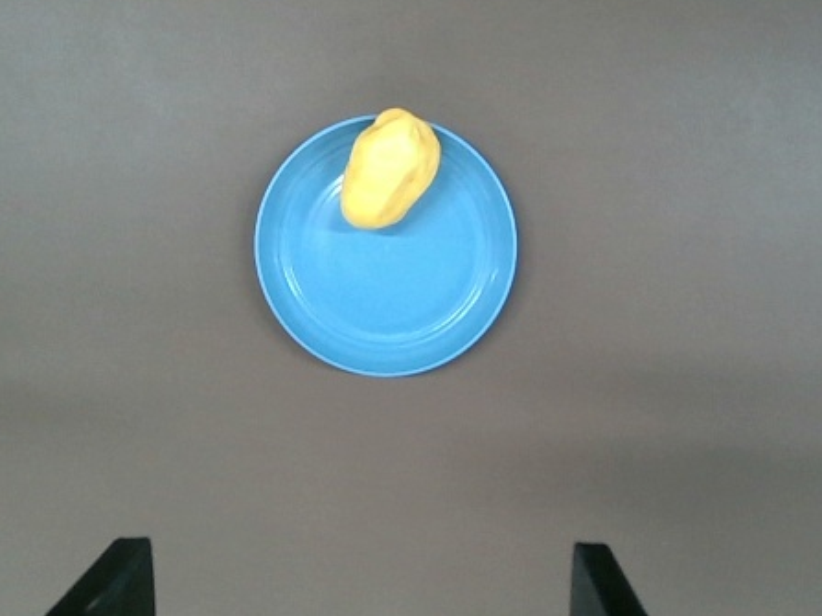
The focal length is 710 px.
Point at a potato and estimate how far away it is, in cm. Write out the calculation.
Location: (387, 170)
Edge pixels: (346, 218), (425, 124)
Span in pixels = √((425 - 346)² + (218 - 124)²) = 123 px
Physical span ≈ 8.8 cm
Depth = focal length · physical span / span in pixels = 710 · 8.8 / 123 = 50.8 cm
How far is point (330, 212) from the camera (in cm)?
55.4
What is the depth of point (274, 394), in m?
0.582
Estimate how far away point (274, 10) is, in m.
0.545
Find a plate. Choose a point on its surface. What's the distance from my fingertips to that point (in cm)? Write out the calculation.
Where the fingertips would meet: pixel (369, 558), depth ≈ 16.4 cm
Plate: pixel (387, 287), depth ≈ 56.1 cm
Ahead = object depth - fingertip depth = 56.1 - 16.4 = 39.7 cm
Right of the fingertips ≈ -1.2 cm
Down from the fingertips ≈ -6.9 cm
Straight-line distance = √(ahead² + right² + down²) = √(39.7² + (-1.2)² + (-6.9)²) = 40.3 cm
